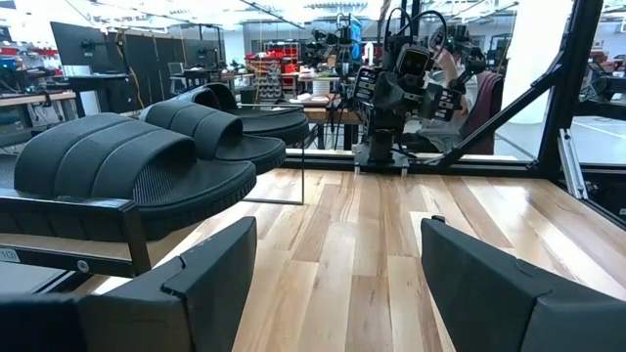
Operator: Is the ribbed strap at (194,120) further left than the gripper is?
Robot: Yes.
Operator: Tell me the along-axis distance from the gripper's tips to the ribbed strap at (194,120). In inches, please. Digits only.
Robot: 7.6
